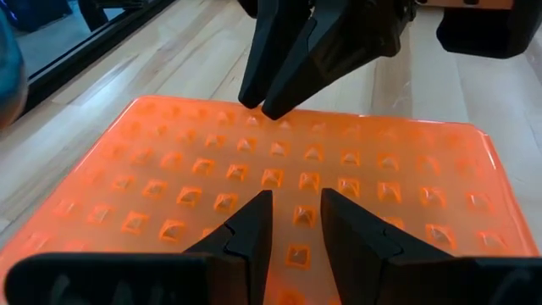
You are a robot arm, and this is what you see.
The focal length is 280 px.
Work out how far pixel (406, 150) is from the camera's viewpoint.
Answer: 13.1 cm.
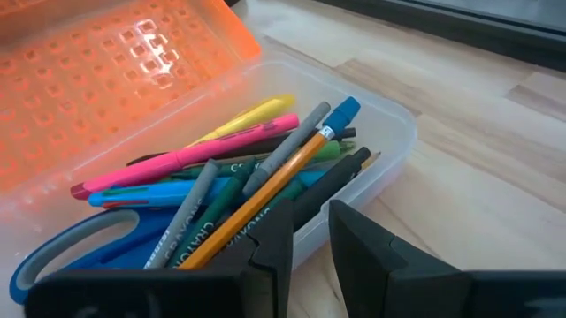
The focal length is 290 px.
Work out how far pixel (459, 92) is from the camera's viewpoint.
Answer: 20.7 cm.
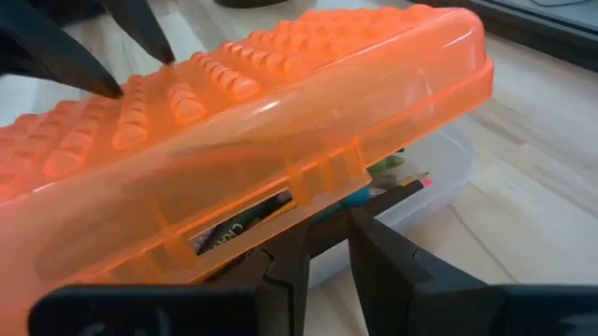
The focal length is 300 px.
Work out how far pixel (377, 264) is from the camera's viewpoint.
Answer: 7.6 cm.
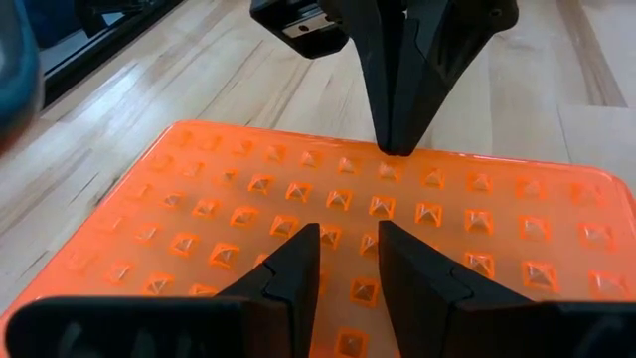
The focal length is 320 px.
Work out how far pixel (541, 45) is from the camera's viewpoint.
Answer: 24.9 cm.
